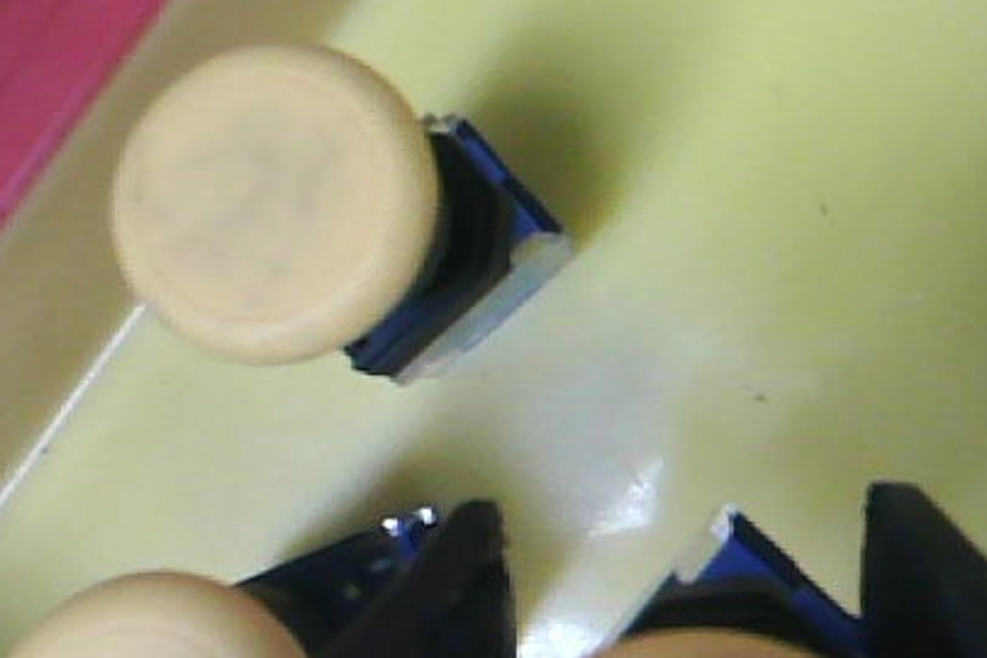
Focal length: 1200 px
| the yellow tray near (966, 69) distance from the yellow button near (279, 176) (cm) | 12 |
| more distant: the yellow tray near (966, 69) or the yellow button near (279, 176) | yellow tray |
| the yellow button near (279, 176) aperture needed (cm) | 4 |
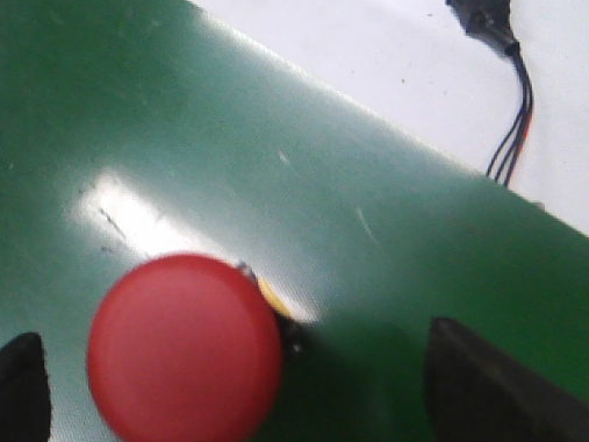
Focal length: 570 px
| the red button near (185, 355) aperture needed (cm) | 3 |
